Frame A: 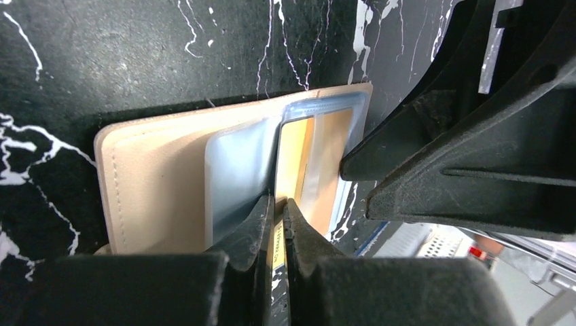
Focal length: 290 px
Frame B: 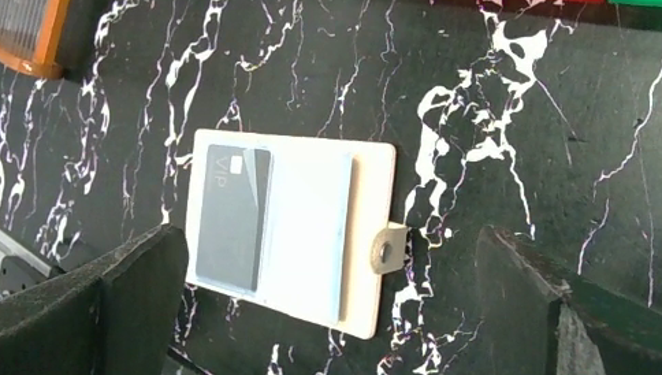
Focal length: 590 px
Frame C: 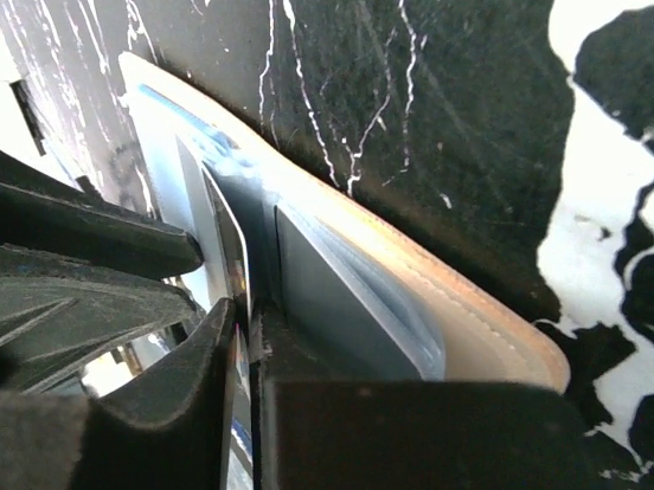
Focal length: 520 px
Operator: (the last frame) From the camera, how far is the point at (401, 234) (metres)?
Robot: 0.093 meters.
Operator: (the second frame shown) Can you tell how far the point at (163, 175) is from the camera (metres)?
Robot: 0.435 meters.
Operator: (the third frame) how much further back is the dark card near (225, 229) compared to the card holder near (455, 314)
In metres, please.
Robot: 0.059 meters.
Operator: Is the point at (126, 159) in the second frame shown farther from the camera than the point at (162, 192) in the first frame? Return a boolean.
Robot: True
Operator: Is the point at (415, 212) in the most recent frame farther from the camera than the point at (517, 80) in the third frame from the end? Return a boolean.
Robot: False
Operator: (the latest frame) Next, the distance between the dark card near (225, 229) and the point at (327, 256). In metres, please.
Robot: 0.045 meters.
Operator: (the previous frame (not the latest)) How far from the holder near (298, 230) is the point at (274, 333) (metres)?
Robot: 0.070 meters.
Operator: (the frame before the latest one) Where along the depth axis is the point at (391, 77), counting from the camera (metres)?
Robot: 0.318 meters.
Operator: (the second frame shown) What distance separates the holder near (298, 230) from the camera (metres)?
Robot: 0.342 meters.
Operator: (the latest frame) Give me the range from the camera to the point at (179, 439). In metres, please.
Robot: 0.049 meters.
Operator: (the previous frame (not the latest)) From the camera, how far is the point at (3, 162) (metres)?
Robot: 0.592 meters.
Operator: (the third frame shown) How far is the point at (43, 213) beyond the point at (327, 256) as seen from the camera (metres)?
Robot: 0.048 meters.
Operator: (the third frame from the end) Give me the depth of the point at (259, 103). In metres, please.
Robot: 0.116 meters.
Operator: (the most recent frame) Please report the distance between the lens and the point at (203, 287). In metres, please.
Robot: 0.190 meters.
